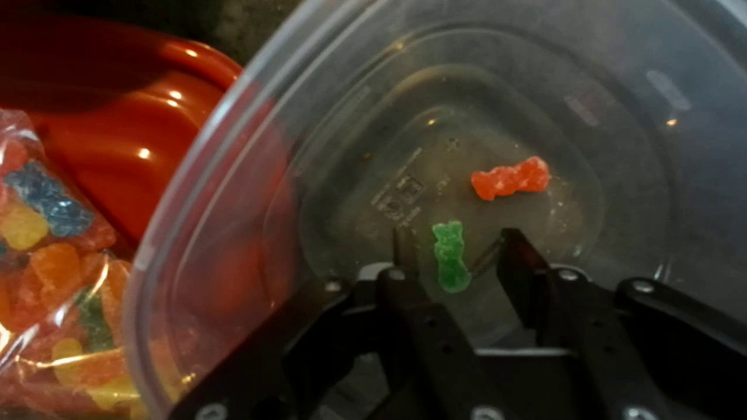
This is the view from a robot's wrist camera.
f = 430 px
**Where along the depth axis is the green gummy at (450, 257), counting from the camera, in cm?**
It's 17.9 cm away.

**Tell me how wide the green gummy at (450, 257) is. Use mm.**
Just about 12 mm.

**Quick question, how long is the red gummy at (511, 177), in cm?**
Maybe 3.0 cm.

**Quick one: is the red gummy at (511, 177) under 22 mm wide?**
yep

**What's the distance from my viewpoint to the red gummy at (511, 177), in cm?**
That's 16.6 cm.

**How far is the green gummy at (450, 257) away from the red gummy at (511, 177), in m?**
Looks like 0.041 m.

